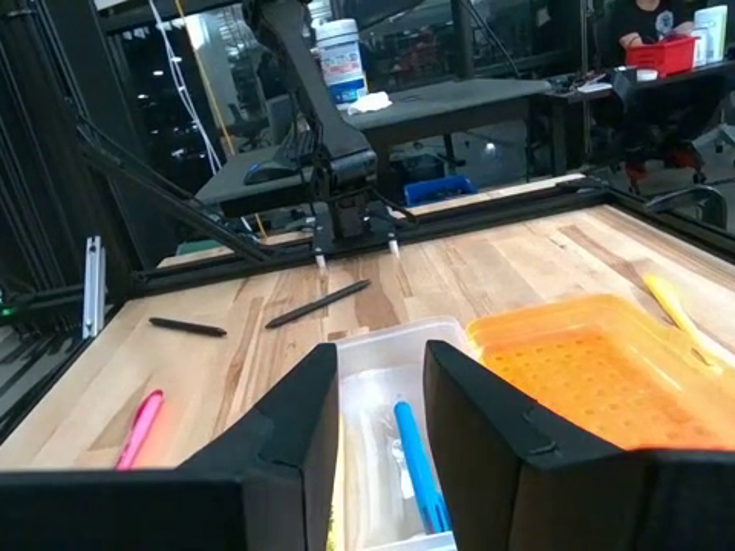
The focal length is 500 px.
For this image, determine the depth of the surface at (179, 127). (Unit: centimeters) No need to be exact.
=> 348 cm.
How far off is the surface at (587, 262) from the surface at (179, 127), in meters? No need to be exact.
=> 3.49 m.
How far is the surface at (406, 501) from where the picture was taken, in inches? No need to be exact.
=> 12 in.
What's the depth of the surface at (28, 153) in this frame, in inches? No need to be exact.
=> 96 in.
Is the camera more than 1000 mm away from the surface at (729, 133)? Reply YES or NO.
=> YES.
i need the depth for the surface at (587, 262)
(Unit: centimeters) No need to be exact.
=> 57 cm.
